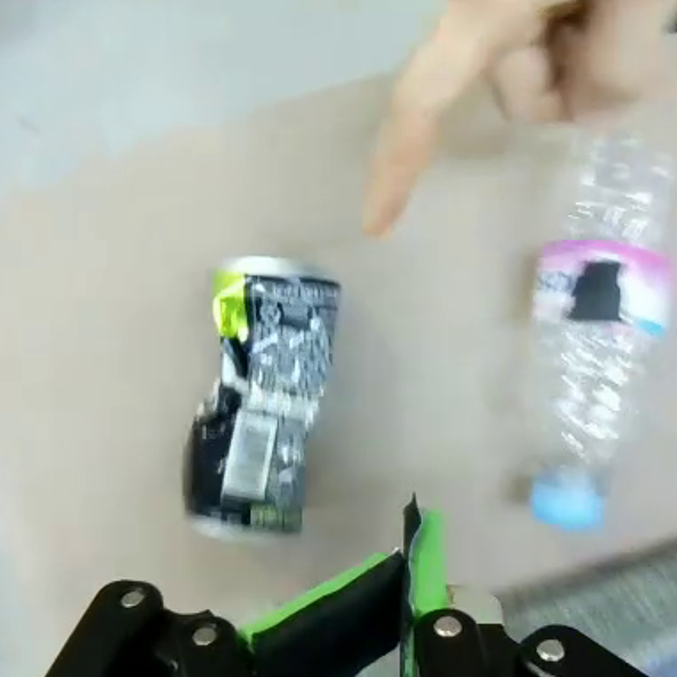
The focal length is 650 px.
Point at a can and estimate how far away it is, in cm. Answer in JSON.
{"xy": [274, 302], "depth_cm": 24.3}
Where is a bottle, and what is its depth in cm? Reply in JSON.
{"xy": [601, 297], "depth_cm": 23.7}
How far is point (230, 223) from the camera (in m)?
0.285
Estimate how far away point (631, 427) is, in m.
0.291
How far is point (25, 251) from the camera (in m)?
0.286
